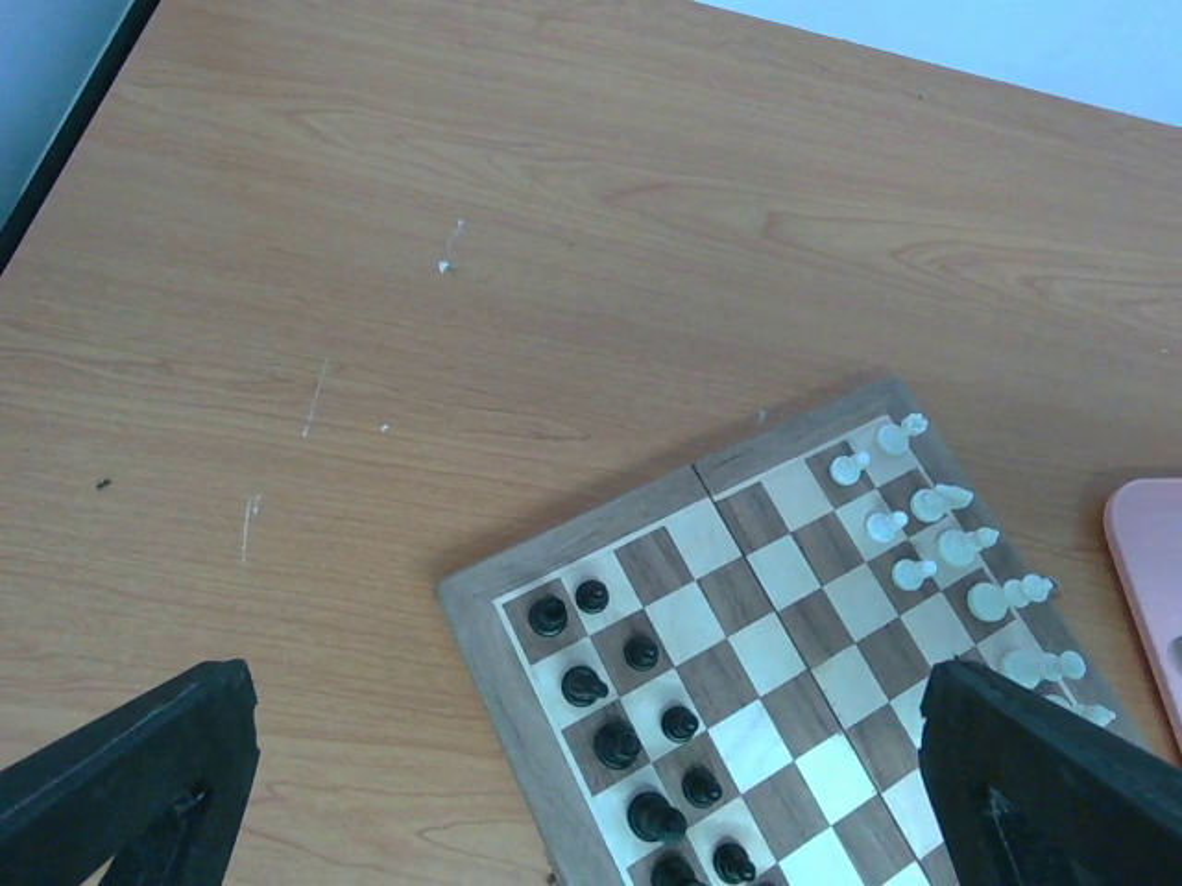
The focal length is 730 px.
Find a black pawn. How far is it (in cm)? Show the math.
Location: (654, 820)
Edges: (633, 799), (675, 841)
Span in pixels = √((675 - 633)² + (841 - 799)²) = 59 px
Actual span ≈ 2.3 cm
Distance from the camera = focal length · actual span / span in pixels = 730 · 2.3 / 59 = 28.5 cm
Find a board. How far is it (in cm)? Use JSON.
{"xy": [741, 558], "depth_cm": 35.9}
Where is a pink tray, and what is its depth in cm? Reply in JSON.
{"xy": [1142, 515], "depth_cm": 42.8}
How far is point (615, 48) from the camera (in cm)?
51.2
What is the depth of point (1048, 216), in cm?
52.1
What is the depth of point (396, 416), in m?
0.38
